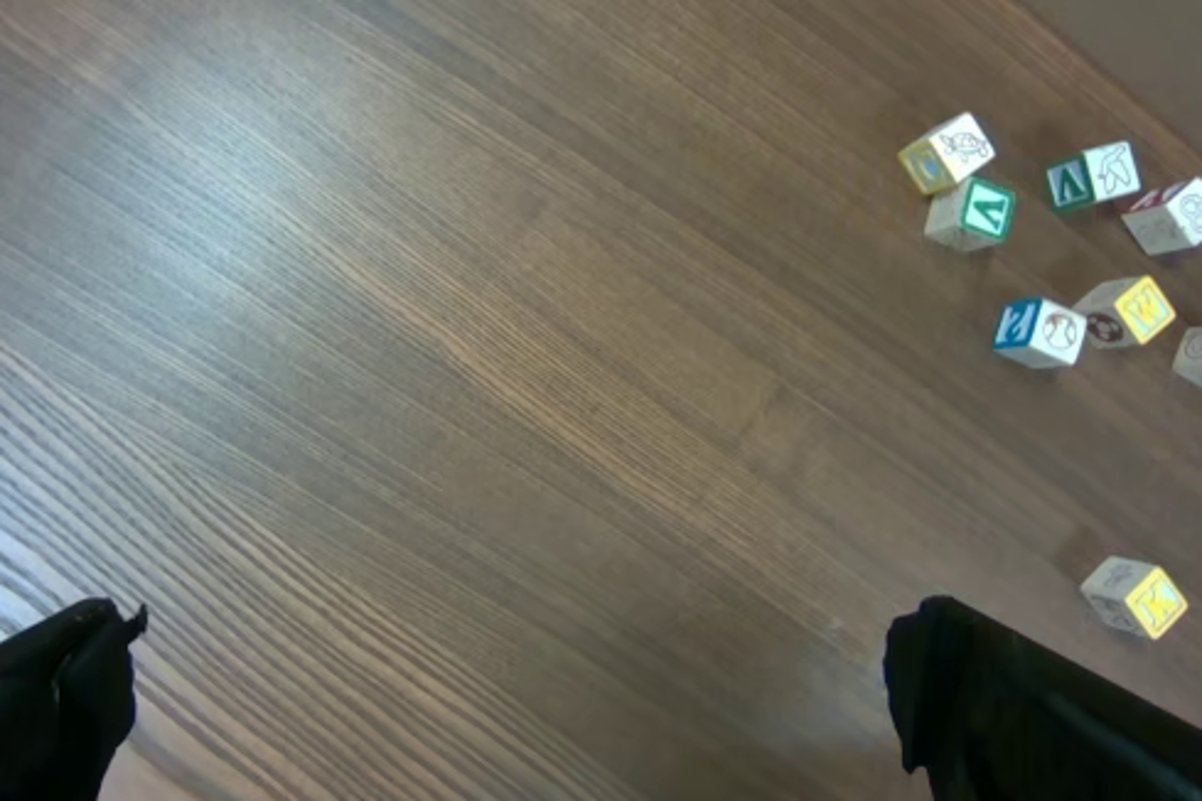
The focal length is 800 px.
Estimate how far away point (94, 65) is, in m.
0.406
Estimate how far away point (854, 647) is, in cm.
44.3
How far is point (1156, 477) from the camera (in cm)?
48.1
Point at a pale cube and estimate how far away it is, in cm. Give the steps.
Pixel: (1129, 590)
Edges: (1109, 623), (1161, 571)
Span in the image = √((1161 − 1109)² + (623 − 571)²) = 74 px
Real span ≈ 4.0 cm
Distance = focal length × real span / span in the image = 800 × 4.0 / 74 = 43.2 cm
